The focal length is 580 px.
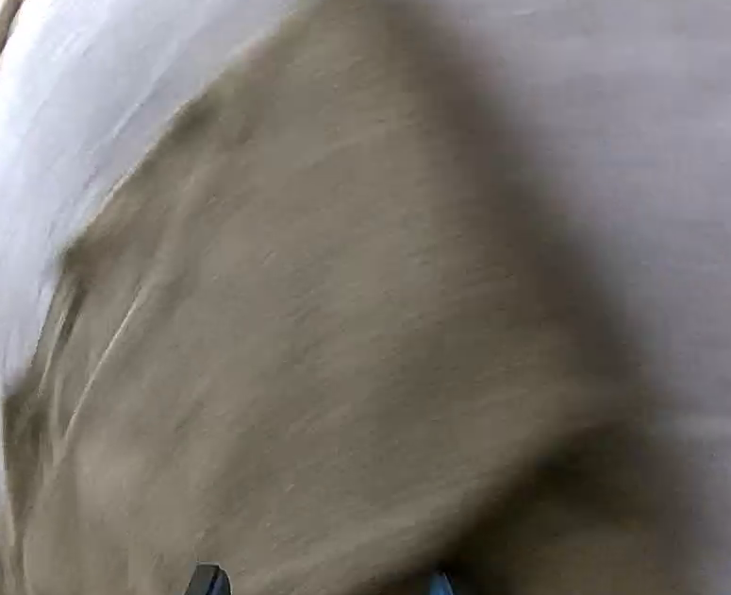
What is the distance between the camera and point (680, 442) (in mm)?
94

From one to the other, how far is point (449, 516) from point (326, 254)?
0.205ft

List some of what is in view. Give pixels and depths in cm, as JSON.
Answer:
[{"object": "sweater", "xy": [321, 320], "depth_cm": 12.6}]

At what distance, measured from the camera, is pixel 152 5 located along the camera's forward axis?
266mm

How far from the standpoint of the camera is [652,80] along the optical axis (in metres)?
0.112

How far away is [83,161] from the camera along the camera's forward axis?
28.5cm

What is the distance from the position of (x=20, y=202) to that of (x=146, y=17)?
0.180 m

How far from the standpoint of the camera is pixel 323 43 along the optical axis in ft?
0.498

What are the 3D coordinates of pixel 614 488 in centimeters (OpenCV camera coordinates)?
(4.6, 3.3, 9.5)

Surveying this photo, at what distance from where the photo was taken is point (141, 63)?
0.843ft

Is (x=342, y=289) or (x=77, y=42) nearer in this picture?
(x=342, y=289)

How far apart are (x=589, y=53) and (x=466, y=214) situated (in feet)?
0.178

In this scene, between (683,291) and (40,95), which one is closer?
(683,291)

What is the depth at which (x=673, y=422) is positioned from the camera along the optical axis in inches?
3.77

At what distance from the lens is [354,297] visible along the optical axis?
0.122 metres

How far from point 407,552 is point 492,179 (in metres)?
0.079

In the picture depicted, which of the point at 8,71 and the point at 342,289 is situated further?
the point at 8,71

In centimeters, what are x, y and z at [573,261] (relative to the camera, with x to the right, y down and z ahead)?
(4.2, -0.9, 11.4)
